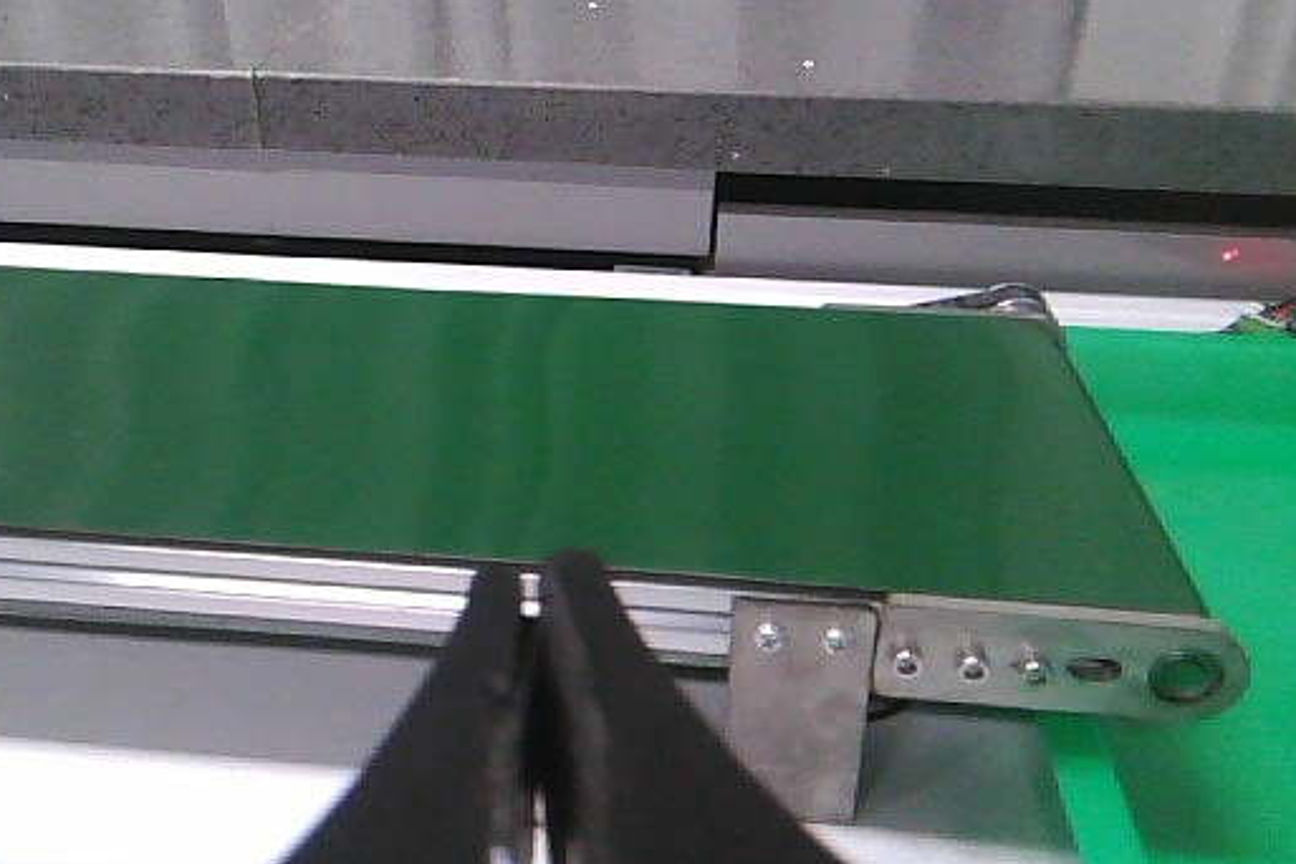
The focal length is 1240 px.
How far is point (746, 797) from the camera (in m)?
0.075
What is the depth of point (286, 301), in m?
0.434
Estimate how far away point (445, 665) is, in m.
0.092
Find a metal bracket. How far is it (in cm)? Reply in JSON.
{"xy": [799, 653], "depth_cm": 30.1}
